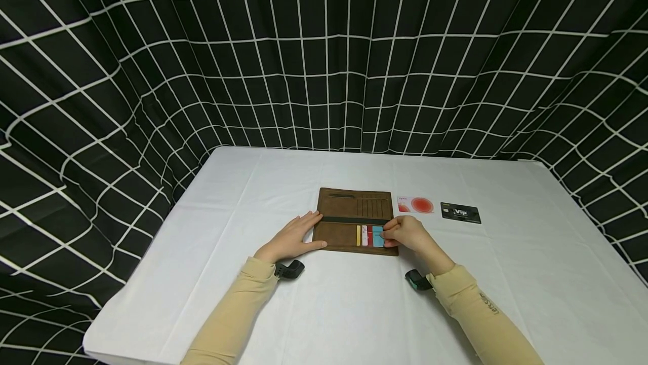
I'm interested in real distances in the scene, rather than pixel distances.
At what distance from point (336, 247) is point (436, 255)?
199mm

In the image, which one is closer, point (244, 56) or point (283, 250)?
point (283, 250)

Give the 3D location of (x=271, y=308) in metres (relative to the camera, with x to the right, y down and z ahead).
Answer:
(-0.087, 0.257, 0.444)

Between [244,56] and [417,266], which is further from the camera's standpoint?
[244,56]

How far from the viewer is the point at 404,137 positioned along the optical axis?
2.262 feet

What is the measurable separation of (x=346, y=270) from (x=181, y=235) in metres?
0.38

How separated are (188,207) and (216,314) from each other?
32.2cm

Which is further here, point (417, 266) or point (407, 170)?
point (407, 170)

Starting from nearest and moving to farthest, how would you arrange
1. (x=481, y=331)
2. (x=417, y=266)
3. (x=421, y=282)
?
(x=481, y=331) → (x=421, y=282) → (x=417, y=266)

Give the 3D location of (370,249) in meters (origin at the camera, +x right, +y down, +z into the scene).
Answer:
(0.112, 0.159, 0.513)

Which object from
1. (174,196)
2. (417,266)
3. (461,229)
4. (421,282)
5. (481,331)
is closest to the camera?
(481,331)

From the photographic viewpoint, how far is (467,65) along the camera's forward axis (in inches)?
20.49

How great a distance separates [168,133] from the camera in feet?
2.09

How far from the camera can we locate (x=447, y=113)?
61.5cm

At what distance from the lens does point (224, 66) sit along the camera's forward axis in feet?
1.88

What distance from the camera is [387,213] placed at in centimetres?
56.7

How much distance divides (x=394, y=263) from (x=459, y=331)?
15.4 cm

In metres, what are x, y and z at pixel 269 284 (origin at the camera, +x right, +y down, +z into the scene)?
(-0.089, 0.204, 0.434)

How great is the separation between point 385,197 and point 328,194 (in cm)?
14.5

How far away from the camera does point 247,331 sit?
0.40 m

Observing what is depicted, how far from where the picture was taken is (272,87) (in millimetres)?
613

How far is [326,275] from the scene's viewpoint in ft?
1.58

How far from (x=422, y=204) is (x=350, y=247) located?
0.23 meters
